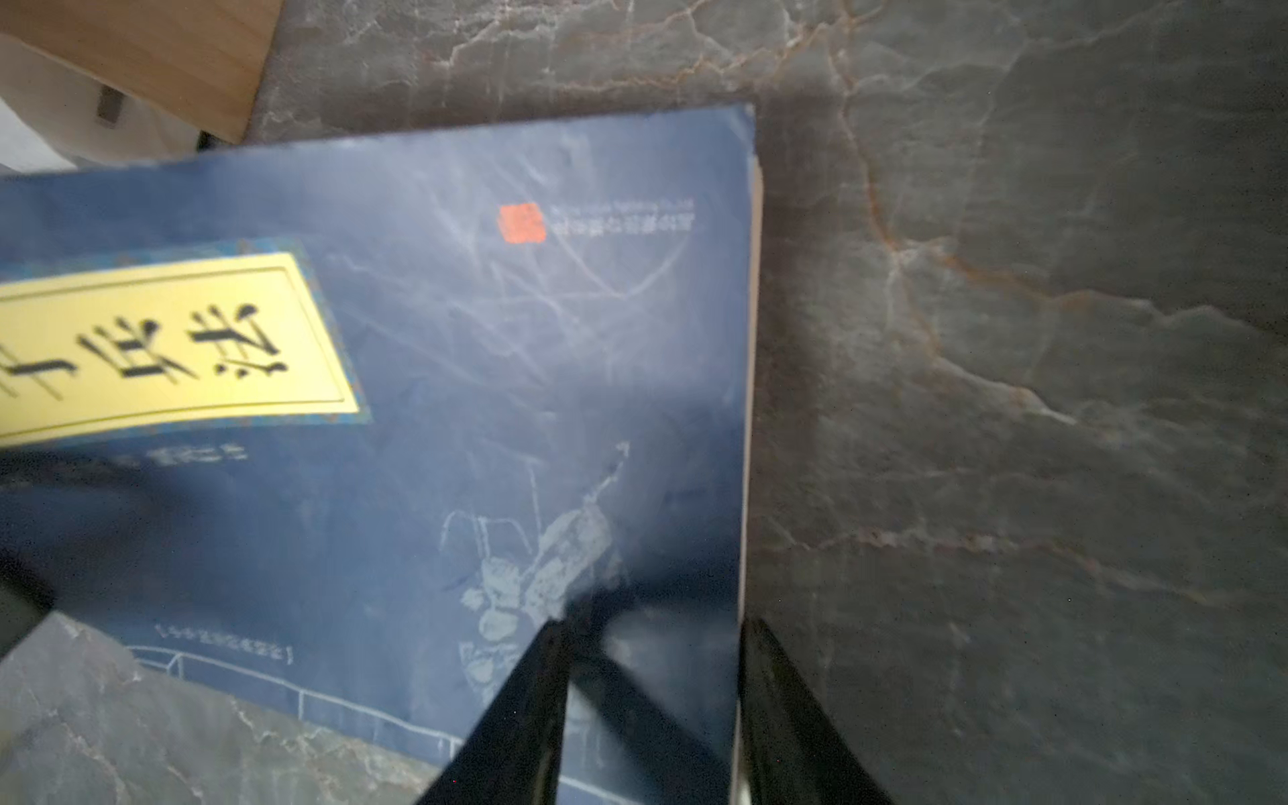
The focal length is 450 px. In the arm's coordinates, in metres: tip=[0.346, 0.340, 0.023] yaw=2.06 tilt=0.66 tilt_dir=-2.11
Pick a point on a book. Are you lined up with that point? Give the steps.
Book: at (378, 370)
Going straight down, the gripper lands at: (645, 646)
Error right in the picture: about -0.049 m
Error up in the picture: about 0.053 m
Picture right, in the arm's axes = (cos(yaw), sin(yaw)) = (cos(2.06), sin(2.06)) = (-0.470, 0.883)
Picture up, in the arm's axes = (-sin(yaw), cos(yaw)) = (-0.883, -0.470)
Move = error right * picture right + error up * picture up = -0.049 * (-0.470, 0.883) + 0.053 * (-0.883, -0.470) = (-0.024, -0.068) m
Goal = tip + move = (0.346, 0.340) + (-0.024, -0.068) = (0.322, 0.272) m
Length of the move = sqrt((-0.024)^2 + (-0.068)^2) = 0.072 m
Lined up (within 0.02 m)? 0.072 >= 0.02, so no
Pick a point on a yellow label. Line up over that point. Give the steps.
Yellow label: at (176, 342)
Going straight down, the gripper lands at: (645, 646)
Error right in the picture: about -0.095 m
Error up in the picture: about 0.060 m
Picture right, in the arm's axes = (cos(yaw), sin(yaw)) = (cos(2.06), sin(2.06)) = (-0.470, 0.883)
Picture up, in the arm's axes = (-sin(yaw), cos(yaw)) = (-0.883, -0.470)
Move = error right * picture right + error up * picture up = -0.095 * (-0.470, 0.883) + 0.060 * (-0.883, -0.470) = (-0.008, -0.112) m
Goal = tip + move = (0.346, 0.340) + (-0.008, -0.112) = (0.338, 0.228) m
Length of the move = sqrt((-0.008)^2 + (-0.112)^2) = 0.112 m
Lined up already (within 0.02 m)? 0.112 >= 0.02, so no
